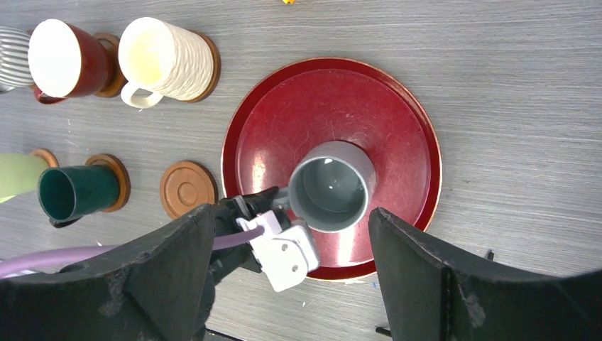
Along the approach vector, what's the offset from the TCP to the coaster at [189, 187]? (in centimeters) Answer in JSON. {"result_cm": 22.7}
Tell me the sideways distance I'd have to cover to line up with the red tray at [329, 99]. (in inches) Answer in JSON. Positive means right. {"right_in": 1.9}
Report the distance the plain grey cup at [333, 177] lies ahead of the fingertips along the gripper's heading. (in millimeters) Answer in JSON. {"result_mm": 170}
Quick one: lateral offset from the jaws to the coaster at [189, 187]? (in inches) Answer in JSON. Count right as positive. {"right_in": -6.9}
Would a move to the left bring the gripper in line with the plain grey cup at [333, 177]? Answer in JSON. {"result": false}
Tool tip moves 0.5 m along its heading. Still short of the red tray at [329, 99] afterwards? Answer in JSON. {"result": false}
